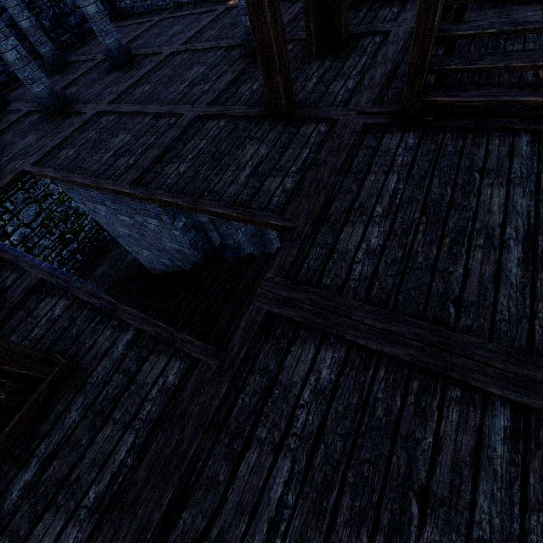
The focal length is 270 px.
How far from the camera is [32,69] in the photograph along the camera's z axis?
612cm

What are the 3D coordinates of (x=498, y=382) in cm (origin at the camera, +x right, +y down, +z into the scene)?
(152, 74, 182)

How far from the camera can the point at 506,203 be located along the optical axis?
260 cm

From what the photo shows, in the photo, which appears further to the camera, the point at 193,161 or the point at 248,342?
the point at 193,161

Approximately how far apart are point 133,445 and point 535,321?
320cm

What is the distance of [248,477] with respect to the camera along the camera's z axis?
187 cm

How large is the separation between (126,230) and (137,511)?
5.33 meters

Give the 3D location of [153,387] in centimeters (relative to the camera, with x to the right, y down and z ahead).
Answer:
(-103, 101, 238)

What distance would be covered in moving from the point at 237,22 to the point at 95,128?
17.0 feet

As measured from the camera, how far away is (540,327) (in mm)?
1968

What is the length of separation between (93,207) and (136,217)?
1378 mm

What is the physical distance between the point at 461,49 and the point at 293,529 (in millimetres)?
6336

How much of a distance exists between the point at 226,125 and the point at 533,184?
417 cm

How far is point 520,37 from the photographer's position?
4055 mm

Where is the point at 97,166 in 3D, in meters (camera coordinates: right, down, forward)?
(-3.11, -1.87, 4.84)

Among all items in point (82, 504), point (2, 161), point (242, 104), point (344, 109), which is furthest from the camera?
point (2, 161)

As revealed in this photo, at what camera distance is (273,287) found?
262 centimetres

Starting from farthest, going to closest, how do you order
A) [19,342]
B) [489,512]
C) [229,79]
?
[229,79]
[19,342]
[489,512]

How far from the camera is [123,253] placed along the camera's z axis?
46.1 ft

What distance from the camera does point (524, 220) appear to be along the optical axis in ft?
8.04

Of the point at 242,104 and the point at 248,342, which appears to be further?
the point at 242,104

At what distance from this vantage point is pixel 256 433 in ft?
6.57

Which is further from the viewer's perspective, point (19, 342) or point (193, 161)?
point (193, 161)
